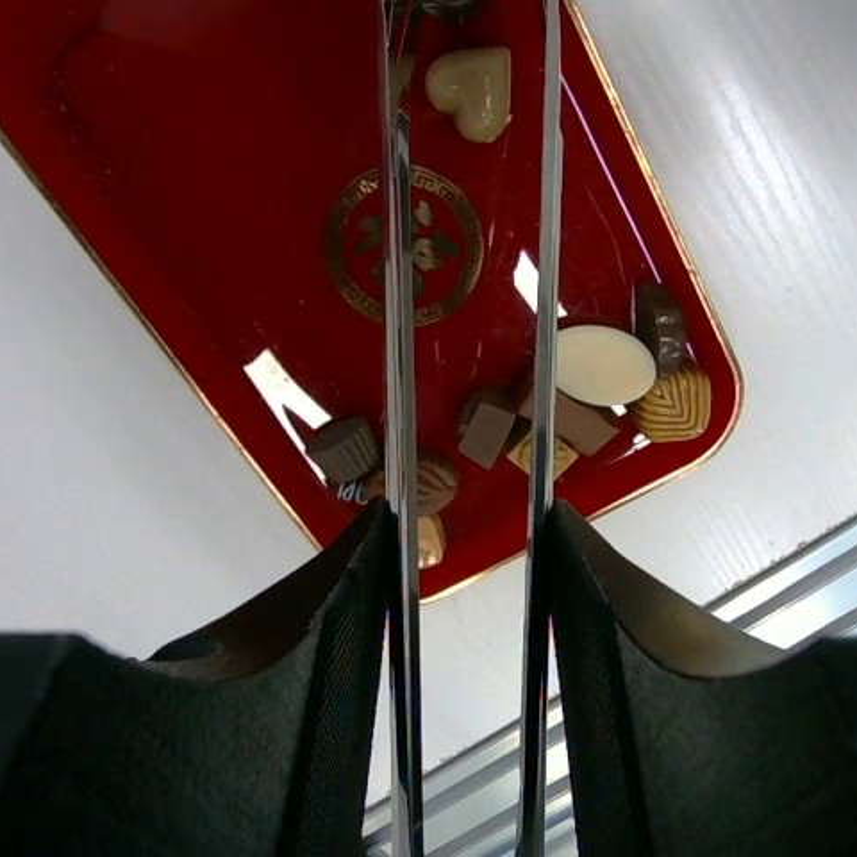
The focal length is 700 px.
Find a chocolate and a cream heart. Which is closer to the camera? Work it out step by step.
Chocolate: pixel (657, 313), depth ≈ 23.8 cm
Cream heart: pixel (468, 81), depth ≈ 21.5 cm
Compare the depths: 21.5 < 23.8
Closer to the camera: cream heart
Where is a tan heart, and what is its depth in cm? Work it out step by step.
Position in the image: (673, 409)
Opposite edges: (638, 429), (709, 391)
Size in the image = √((709 − 638)² + (429 − 391)²) = 81 px
Real size ≈ 2.8 cm
Distance from the camera = focal length × real size / size in the image = 700 × 2.8 / 81 = 24.2 cm
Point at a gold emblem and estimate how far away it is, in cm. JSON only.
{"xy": [449, 250], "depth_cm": 24.3}
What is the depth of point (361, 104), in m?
0.23
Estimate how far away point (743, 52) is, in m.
0.23
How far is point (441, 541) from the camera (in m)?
0.28
